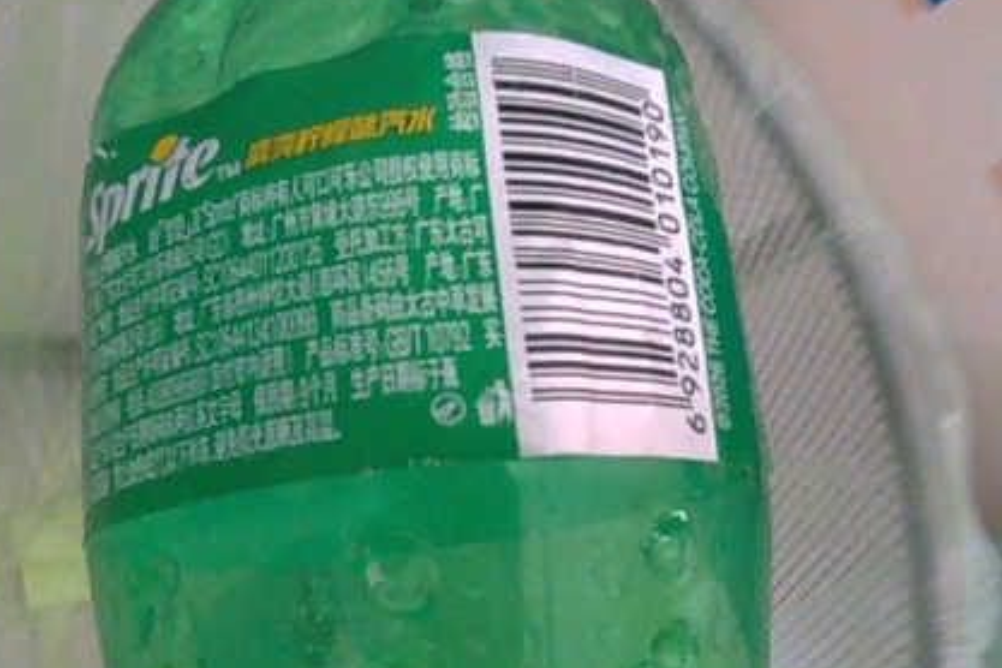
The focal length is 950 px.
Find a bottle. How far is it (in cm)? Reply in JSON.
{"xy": [431, 551], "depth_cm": 6.4}
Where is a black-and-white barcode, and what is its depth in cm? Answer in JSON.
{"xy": [597, 270], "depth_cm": 7.3}
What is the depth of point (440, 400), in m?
0.066
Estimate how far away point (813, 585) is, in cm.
19.3
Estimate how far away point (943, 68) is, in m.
0.637
